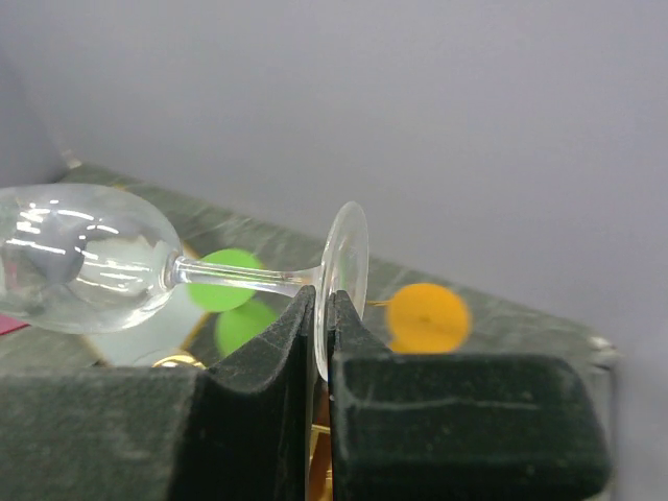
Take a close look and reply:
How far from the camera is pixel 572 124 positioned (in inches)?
17.96

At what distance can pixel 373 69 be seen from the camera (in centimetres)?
50.7

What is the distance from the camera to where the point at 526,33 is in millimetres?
410

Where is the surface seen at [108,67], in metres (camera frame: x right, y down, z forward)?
(-0.396, -0.305, 0.687)

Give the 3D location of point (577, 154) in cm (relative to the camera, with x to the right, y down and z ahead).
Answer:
(27.8, -10.9, 47.9)

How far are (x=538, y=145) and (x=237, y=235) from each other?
1.792 feet

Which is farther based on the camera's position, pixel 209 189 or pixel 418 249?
pixel 209 189

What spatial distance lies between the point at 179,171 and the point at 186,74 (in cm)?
24.0

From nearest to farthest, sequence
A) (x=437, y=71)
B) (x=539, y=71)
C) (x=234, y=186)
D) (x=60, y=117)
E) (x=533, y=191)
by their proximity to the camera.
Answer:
(x=539, y=71)
(x=437, y=71)
(x=533, y=191)
(x=234, y=186)
(x=60, y=117)

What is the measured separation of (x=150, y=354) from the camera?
1.891 ft

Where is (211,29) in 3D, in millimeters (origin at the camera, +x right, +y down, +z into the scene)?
(-178, -297, 555)

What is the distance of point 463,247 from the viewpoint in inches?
26.23

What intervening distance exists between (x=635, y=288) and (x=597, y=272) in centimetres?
5.4

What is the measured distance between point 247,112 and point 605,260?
568mm

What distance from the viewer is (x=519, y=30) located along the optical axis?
1.345ft

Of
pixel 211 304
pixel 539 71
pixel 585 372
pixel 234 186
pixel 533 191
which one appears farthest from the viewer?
pixel 234 186

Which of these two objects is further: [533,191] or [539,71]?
[533,191]

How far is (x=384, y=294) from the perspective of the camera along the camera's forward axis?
0.717 meters

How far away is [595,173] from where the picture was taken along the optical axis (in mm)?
485

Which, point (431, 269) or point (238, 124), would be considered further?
point (431, 269)

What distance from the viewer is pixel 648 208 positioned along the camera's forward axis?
48.5 cm

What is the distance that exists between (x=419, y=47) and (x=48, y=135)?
839 millimetres

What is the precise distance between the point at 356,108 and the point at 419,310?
306mm
